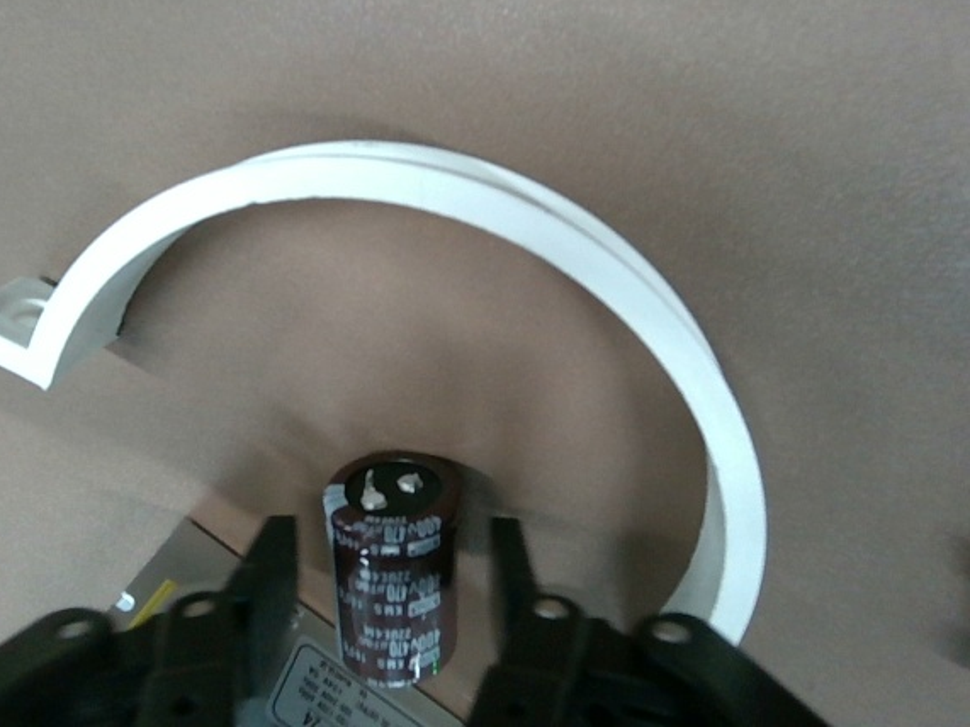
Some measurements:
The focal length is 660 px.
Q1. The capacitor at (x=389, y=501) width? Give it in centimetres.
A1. For the capacitor at (x=389, y=501), the width is 2.6 centimetres.

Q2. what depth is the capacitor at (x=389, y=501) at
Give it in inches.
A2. The capacitor at (x=389, y=501) sits 5.6 inches from the camera.

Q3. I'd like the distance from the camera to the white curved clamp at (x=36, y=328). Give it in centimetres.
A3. The white curved clamp at (x=36, y=328) appears at a camera distance of 13.7 centimetres.

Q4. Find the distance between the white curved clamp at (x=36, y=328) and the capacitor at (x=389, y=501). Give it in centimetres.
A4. The white curved clamp at (x=36, y=328) and the capacitor at (x=389, y=501) are 8.3 centimetres apart.

